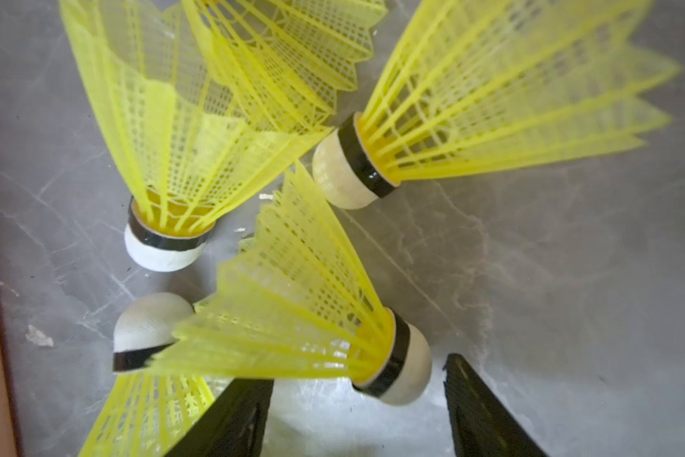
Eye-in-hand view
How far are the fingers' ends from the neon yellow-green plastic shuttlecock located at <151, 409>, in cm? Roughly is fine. 7 centimeters.
